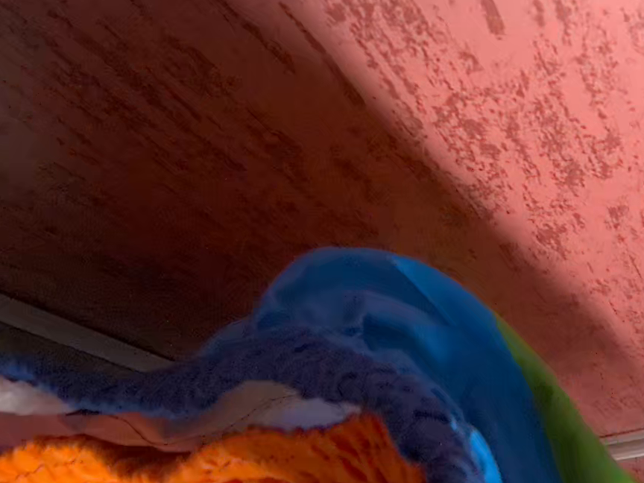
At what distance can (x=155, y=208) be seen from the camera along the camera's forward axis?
1.324ft

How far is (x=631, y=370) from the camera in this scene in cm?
55.2

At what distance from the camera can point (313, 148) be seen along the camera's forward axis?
1.075ft

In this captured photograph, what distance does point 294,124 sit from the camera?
1.029ft

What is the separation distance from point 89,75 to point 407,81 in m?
0.171

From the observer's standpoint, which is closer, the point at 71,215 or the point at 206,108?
the point at 206,108

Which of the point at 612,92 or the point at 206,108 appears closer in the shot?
the point at 612,92

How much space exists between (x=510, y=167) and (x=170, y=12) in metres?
0.203

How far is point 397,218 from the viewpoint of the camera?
1.210 feet

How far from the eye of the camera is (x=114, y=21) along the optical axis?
0.283 meters

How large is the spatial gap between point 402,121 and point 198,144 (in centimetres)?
12.8

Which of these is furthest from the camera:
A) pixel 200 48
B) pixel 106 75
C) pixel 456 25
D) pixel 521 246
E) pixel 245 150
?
pixel 521 246

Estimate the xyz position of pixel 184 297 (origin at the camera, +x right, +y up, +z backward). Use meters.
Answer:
(-0.116, -0.048, -0.509)

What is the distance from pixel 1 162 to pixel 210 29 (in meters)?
0.192

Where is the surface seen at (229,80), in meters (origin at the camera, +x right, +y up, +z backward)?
(-0.045, 0.082, -0.297)

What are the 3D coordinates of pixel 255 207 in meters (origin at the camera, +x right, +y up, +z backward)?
(-0.042, 0.023, -0.386)

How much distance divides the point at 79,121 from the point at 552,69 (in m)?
0.276

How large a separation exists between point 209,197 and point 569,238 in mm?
267

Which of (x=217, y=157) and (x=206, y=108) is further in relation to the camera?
(x=217, y=157)

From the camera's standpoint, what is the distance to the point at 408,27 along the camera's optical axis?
0.248 meters

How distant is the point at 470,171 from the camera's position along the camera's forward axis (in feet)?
1.047

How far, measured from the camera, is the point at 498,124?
28.3cm

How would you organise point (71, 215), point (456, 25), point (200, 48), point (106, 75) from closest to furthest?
point (456, 25), point (200, 48), point (106, 75), point (71, 215)
